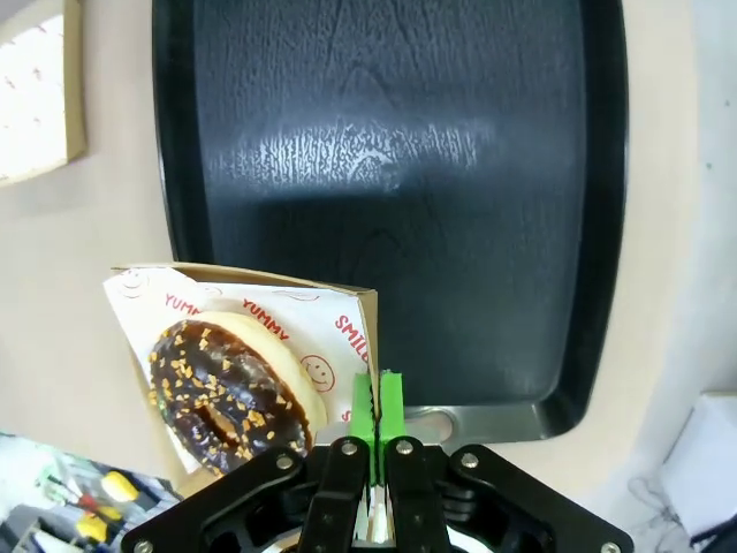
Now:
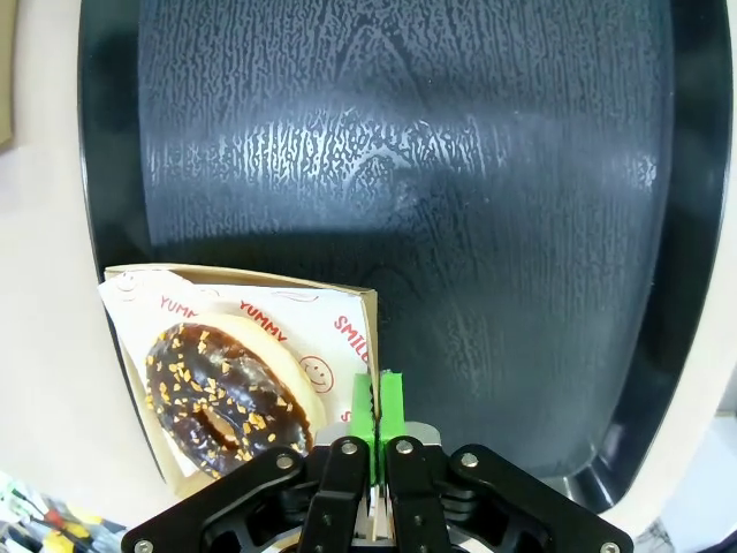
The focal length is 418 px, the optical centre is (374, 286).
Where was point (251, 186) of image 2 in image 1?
[284, 180]
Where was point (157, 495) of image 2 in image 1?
hidden
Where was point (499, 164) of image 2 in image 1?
[453, 158]
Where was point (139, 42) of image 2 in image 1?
[196, 79]
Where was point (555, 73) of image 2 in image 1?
[490, 91]
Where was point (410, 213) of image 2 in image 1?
[394, 195]
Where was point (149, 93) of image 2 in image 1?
[206, 116]
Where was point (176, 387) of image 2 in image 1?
moved
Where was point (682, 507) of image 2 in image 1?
[689, 486]
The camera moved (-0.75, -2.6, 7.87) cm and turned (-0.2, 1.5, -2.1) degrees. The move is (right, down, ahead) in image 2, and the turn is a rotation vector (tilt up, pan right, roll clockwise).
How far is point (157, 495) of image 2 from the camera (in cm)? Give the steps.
Same point in image 1: hidden, so can't triangulate
Depth ~ 26.2 cm
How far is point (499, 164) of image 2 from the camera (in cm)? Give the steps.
Same point in image 1: (453, 158)
Lens distortion: too large to triangulate
Depth ~ 16.2 cm
